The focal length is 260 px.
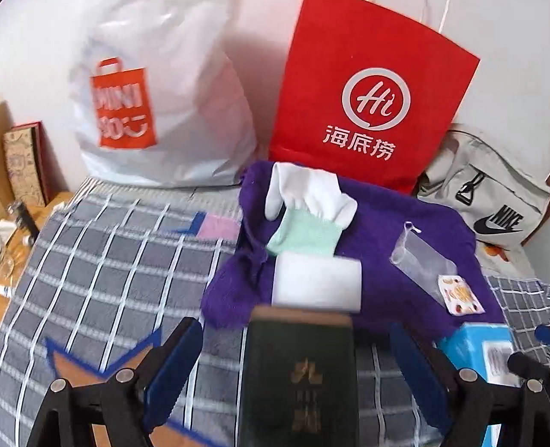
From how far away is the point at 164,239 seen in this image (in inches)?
10.86

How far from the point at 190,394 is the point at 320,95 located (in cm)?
33.4

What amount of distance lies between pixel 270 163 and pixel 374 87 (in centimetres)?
16.5

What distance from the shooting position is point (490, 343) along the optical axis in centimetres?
18.1

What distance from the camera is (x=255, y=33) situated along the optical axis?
0.32 m

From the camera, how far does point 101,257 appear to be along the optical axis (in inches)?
9.54

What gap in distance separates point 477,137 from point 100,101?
49.9cm

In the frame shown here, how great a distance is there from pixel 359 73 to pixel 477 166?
0.25m

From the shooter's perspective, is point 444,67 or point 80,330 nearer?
point 80,330

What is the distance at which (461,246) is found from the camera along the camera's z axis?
1.077ft

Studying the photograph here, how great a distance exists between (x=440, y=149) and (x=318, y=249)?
0.944 feet

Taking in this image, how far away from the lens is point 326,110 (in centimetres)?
30.0

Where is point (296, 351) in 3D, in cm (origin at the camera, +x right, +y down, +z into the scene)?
(1.3, 8.4, 16.0)

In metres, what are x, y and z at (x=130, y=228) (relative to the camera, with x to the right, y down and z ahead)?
(-0.169, 0.002, 0.274)

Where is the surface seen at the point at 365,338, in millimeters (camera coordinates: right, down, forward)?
(89, 114, 234)

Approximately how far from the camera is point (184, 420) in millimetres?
156

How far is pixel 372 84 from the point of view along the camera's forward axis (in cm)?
26.4

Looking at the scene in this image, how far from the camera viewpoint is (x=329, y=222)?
279 mm

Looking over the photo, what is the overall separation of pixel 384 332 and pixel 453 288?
15.3 centimetres

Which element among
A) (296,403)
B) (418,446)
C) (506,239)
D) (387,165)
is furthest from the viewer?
(506,239)

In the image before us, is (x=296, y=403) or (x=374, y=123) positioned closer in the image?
(x=296, y=403)

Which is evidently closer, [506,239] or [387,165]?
[387,165]

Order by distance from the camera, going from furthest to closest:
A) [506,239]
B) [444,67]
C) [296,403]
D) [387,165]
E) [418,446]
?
[506,239], [387,165], [444,67], [418,446], [296,403]
